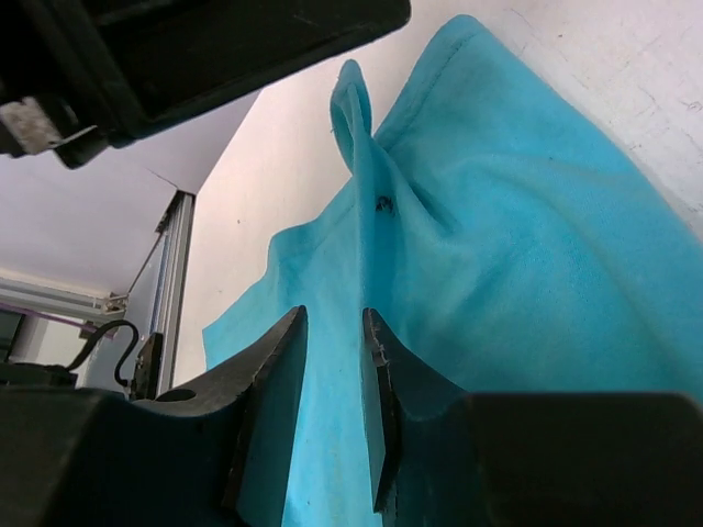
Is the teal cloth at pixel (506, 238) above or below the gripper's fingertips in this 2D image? above
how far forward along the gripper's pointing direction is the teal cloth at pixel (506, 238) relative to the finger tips 1.6 centimeters
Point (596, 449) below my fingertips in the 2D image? yes
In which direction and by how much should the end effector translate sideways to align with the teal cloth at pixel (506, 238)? 5.7 centimeters right
